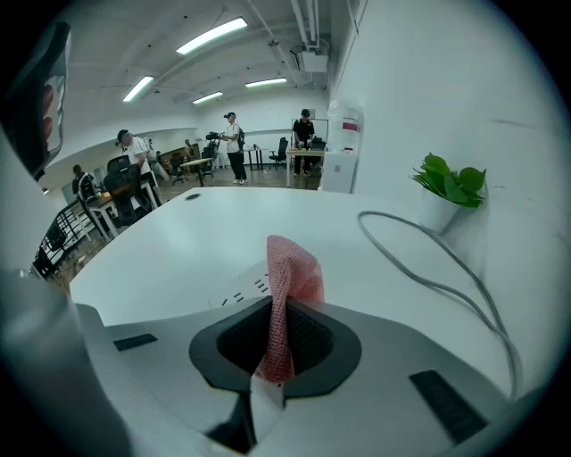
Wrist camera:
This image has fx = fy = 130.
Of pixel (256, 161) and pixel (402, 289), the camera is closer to pixel (402, 289).
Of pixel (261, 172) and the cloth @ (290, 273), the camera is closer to the cloth @ (290, 273).
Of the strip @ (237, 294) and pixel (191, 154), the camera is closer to the strip @ (237, 294).
